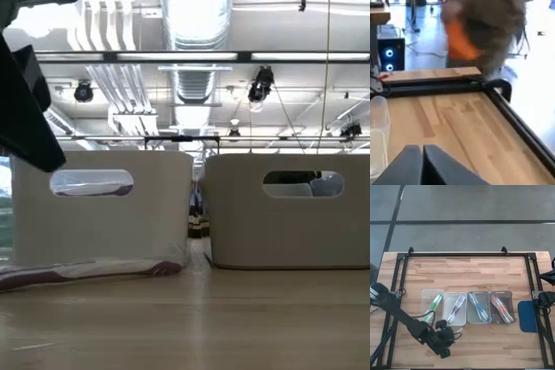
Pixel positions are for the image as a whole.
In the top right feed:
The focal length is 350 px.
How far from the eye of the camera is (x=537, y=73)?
342.8 cm

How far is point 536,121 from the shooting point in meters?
2.60

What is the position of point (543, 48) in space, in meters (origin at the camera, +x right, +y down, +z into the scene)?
(0.873, -0.485, 4.095)

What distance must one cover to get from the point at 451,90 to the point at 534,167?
347mm

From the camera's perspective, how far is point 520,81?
3220mm

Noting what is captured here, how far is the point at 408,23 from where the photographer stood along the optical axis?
4.52 metres

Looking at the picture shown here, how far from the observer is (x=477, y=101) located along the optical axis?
932mm

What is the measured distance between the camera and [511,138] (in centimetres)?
78.2

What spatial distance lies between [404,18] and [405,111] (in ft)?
12.66

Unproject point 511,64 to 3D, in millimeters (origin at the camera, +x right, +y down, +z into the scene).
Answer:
(468, -276, 3595)

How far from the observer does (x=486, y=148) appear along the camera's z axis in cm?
73.8

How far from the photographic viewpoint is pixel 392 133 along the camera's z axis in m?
0.76

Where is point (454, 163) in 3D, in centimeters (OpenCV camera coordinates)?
(-0.2, 1.9, 9.2)

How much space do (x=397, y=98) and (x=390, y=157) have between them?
0.881ft

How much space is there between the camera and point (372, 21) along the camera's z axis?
181.0 cm
